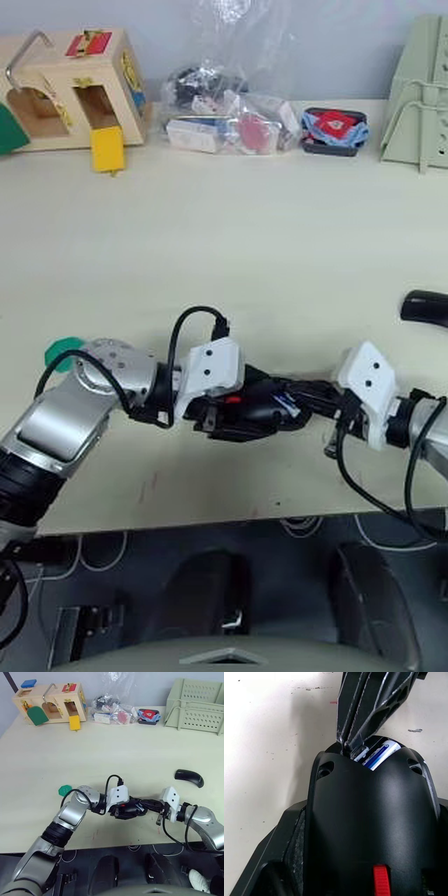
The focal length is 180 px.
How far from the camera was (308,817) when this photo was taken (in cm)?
7.7

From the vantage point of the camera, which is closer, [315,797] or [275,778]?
[315,797]

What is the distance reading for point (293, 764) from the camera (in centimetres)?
11.7

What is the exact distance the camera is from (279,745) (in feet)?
0.412

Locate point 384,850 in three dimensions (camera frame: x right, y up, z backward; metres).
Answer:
(0.018, -0.024, -0.066)

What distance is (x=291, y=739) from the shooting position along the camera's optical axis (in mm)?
128

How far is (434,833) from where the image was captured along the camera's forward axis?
70mm

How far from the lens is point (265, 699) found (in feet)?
0.497

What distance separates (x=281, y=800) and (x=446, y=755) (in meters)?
0.103

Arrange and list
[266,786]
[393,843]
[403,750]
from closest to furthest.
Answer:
[393,843] < [403,750] < [266,786]

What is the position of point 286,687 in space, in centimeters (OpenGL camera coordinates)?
(-4.1, 8.1, -15.7)

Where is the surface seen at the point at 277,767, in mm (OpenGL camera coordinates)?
(-36, 10, -117)

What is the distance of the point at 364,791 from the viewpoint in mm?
77

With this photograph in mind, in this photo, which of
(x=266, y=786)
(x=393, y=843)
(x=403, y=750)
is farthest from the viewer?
(x=266, y=786)

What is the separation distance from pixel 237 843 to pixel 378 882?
0.072 meters

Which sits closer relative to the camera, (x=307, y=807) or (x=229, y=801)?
(x=307, y=807)

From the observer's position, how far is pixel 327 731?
0.421 feet

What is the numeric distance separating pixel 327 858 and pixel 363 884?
0.015m

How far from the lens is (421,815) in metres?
0.072

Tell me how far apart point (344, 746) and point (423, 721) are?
7.5cm

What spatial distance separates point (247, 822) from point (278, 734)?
0.063 meters

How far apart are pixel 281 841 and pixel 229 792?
6.5 centimetres
